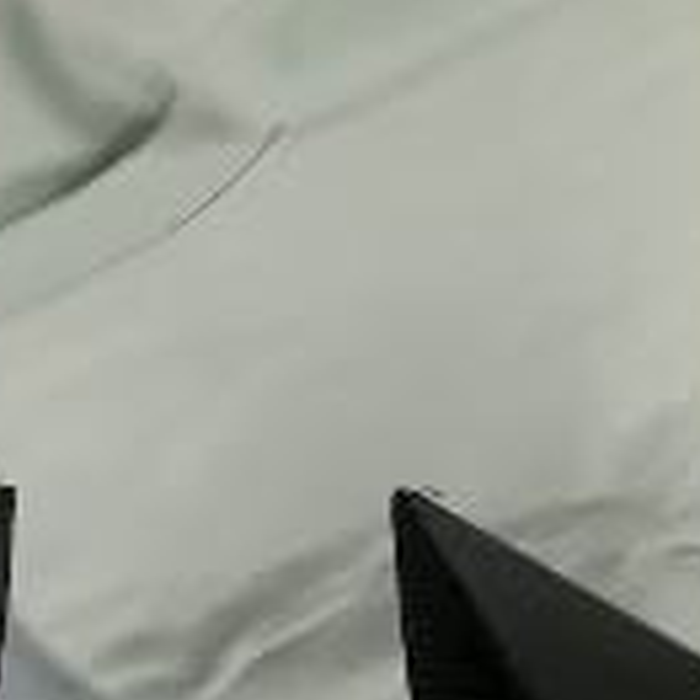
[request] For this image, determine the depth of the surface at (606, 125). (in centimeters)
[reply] About 32.1 centimeters from the camera.
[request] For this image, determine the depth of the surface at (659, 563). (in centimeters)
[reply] About 46.2 centimeters from the camera.
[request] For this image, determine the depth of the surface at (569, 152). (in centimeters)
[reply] About 32.1 centimeters from the camera.
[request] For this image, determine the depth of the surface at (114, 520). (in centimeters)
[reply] About 33.3 centimeters from the camera.
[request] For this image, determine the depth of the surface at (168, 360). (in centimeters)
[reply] About 30.6 centimeters from the camera.
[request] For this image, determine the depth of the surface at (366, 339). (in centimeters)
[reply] About 33.1 centimeters from the camera.
